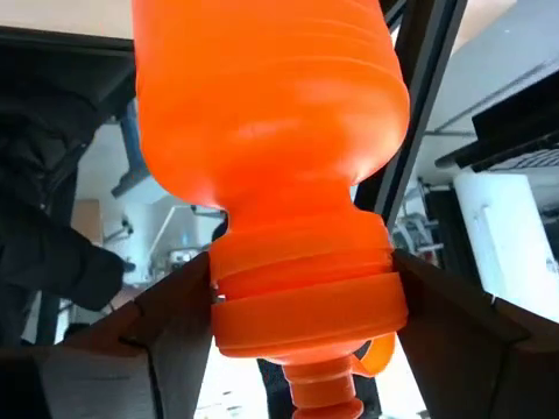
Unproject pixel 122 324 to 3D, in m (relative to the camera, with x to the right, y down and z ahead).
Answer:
(-0.027, 0.020, 0.065)

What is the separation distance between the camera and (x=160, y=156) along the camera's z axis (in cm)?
9.2

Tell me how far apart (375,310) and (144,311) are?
1.81 inches

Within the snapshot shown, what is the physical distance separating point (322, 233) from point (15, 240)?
0.508 m

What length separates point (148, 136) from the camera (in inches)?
3.58

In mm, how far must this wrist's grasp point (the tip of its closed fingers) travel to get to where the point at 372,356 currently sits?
36

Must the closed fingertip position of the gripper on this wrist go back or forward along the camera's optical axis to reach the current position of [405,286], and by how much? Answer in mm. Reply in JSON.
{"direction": "back", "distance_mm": 18}

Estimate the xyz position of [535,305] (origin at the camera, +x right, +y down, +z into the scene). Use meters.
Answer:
(1.944, 0.731, 2.883)

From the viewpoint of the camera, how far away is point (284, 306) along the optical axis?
0.242ft

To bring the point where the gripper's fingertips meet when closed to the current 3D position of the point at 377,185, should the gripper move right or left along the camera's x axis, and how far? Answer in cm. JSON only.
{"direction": "right", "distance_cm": 4.7}

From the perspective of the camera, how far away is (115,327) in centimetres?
6.4

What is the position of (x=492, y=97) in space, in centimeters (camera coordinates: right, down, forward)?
(28.0, -14.8, 50.0)

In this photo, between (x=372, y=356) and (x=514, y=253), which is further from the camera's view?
(x=514, y=253)

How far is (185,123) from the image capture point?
8.4 centimetres

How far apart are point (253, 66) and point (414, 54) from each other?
0.134 metres

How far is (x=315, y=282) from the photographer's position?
78 millimetres

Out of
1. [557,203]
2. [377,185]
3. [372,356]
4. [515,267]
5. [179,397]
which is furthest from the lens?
[557,203]

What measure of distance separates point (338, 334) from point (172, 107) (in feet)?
0.198

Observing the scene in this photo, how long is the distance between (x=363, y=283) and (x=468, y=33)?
0.363 meters

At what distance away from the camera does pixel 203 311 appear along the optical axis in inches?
3.41

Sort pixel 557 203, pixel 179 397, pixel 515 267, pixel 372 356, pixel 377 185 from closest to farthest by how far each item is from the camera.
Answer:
pixel 179 397 → pixel 372 356 → pixel 377 185 → pixel 515 267 → pixel 557 203

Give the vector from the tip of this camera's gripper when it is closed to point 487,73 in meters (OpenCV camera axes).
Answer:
(0.229, -0.174, 0.326)

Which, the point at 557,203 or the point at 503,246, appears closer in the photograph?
the point at 503,246

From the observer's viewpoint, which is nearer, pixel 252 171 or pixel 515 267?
pixel 252 171

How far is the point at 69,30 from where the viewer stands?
0.894 feet

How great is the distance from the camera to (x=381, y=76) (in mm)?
88

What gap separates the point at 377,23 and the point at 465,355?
78 millimetres
